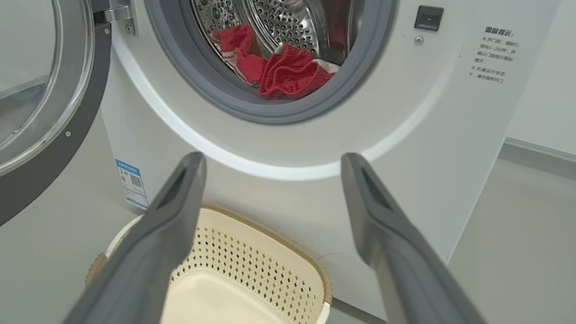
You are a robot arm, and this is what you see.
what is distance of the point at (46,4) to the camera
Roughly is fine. 0.39 metres
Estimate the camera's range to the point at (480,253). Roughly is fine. 0.73 metres
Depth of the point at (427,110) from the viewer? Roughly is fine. 0.37 metres
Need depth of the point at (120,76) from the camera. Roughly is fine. 0.53 metres
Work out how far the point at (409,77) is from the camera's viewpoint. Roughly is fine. 0.37 metres
